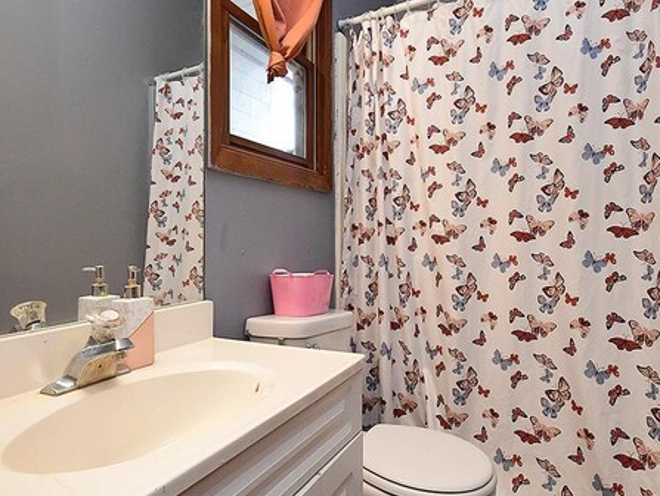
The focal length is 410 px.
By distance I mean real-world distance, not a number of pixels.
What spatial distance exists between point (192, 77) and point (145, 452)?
83cm

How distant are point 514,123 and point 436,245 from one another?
467 millimetres

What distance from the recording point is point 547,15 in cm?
125

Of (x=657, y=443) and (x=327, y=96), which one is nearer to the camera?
(x=657, y=443)

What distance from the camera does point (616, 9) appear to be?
45.8 inches

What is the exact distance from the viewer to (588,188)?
1189 millimetres

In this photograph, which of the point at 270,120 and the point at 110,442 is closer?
the point at 110,442

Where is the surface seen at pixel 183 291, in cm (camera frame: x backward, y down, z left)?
(-99, 10, 35)

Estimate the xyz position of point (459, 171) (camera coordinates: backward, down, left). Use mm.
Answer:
(-1374, -260, -446)

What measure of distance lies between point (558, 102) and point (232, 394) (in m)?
1.24

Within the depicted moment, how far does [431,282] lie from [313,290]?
445mm

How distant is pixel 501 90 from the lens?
1311 millimetres

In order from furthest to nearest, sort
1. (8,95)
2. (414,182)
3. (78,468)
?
(414,182)
(8,95)
(78,468)

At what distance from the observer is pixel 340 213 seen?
1608 millimetres

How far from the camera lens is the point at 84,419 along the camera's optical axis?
63 cm

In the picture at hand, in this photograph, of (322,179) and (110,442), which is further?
(322,179)

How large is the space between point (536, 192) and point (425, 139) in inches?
16.3

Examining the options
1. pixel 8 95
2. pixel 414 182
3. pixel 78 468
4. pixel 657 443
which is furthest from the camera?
pixel 414 182

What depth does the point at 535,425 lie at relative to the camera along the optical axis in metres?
1.25

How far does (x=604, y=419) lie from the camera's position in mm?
1155

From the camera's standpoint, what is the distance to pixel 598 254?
3.85 feet

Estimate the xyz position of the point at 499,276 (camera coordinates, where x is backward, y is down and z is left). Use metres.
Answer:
(-1.31, 0.09, -0.55)

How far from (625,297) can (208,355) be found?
1136mm
